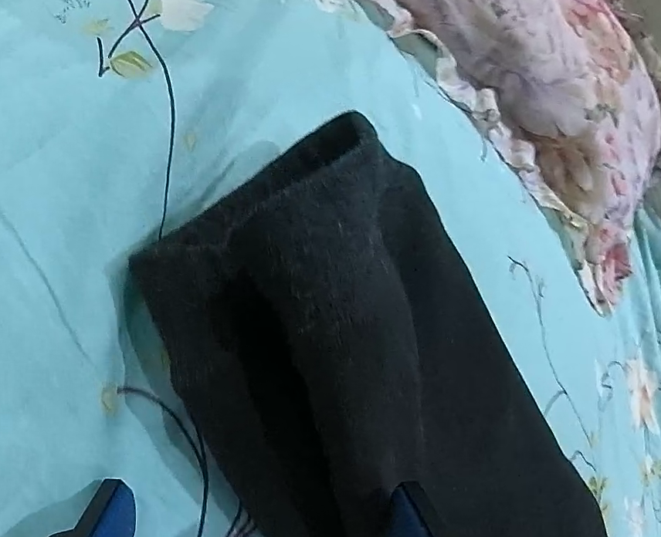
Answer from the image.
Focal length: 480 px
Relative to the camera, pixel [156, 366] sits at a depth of 4.9 in.
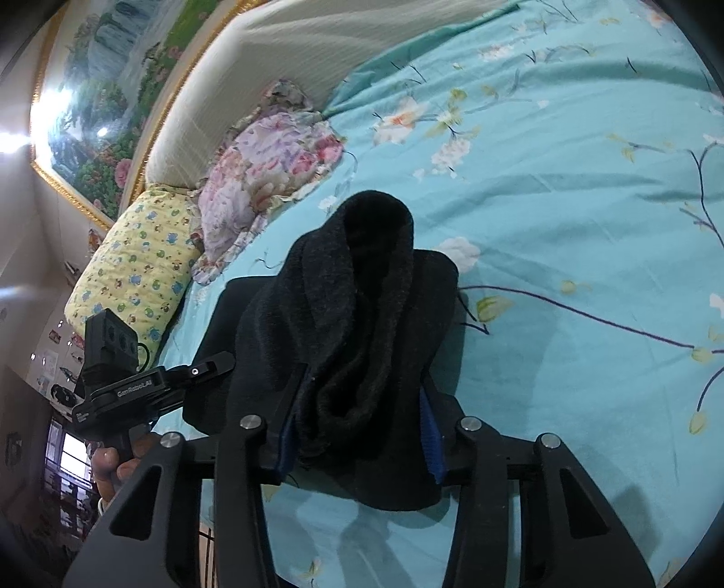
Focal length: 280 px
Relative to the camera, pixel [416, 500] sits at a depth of 3.4 in.
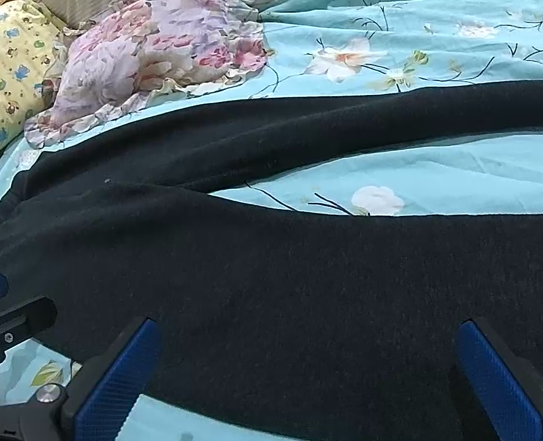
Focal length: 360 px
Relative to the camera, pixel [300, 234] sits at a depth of 7.9 in.
